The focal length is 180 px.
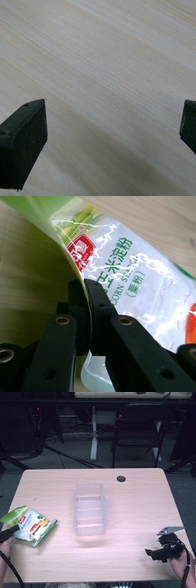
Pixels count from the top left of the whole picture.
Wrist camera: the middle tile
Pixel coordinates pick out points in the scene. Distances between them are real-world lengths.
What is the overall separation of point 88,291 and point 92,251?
0.115 feet

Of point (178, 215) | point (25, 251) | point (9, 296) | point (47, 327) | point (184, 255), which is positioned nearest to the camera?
point (47, 327)

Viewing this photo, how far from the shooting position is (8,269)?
119mm

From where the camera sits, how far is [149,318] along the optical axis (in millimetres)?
117

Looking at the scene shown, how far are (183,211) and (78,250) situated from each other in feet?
1.122

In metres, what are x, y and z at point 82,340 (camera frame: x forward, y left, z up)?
(0.085, 0.007, -0.023)

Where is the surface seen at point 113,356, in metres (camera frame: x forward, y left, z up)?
(0.077, -0.006, -0.027)

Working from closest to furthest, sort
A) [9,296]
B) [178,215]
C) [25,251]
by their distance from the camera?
[9,296]
[25,251]
[178,215]

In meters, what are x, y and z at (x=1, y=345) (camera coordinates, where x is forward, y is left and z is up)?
(0.059, 0.035, -0.018)

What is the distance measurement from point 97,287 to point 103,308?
0.019 metres

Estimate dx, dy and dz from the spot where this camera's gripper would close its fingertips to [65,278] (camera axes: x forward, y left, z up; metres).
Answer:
(0.031, 0.019, 0.020)

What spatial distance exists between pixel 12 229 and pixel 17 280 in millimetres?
46

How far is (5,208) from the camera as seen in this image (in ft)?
0.453

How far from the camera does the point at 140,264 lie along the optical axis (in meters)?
0.133

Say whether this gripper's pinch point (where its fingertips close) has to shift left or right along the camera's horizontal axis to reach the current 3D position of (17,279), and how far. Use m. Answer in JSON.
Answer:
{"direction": "left", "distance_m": 0.050}

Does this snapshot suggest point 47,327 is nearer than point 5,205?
Yes

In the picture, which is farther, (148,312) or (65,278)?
(65,278)

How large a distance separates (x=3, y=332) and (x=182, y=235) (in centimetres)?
31.5

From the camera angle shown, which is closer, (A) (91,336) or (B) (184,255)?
(A) (91,336)

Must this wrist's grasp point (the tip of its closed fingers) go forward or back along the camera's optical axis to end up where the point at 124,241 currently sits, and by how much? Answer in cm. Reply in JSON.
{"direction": "forward", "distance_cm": 2.4}

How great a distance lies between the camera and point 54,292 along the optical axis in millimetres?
133

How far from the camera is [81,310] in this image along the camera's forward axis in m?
0.083

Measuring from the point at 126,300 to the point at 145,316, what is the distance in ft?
0.055

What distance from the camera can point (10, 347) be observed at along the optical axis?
0.059 m

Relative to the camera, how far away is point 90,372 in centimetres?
8.8

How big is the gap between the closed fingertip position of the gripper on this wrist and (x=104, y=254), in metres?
0.037

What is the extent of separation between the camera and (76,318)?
0.083 metres
